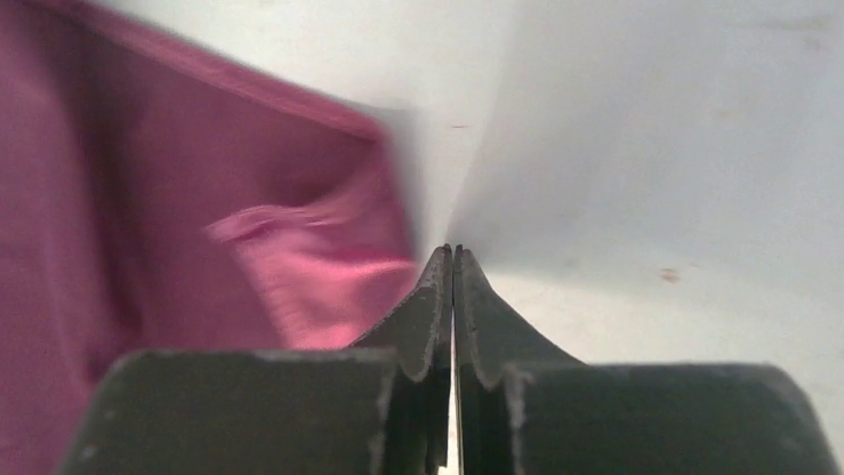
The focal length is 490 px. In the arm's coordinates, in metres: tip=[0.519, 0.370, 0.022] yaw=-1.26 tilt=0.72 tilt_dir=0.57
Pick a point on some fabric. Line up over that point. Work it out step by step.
Fabric: pixel (186, 217)
Spot straight below the gripper: (453, 256)
Gap right in the image ≈ -0.092 m
Gap up in the image ≈ 0.008 m
Image right, in the arm's axes = (cos(yaw), sin(yaw)) = (cos(-1.26), sin(-1.26)) = (0.306, -0.952)
Image up, in the arm's axes = (-sin(yaw), cos(yaw)) = (0.952, 0.306)
Move = gap right × image right + gap up × image up = -0.092 × (0.306, -0.952) + 0.008 × (0.952, 0.306) = (-0.021, 0.090) m
Goal = tip + move = (0.519, 0.370) + (-0.021, 0.090) = (0.498, 0.460) m
Distance to move = √((-0.021)² + 0.090²) = 0.092 m
Already lined up (within 0.02 m)? 0.092 ≥ 0.02, so no
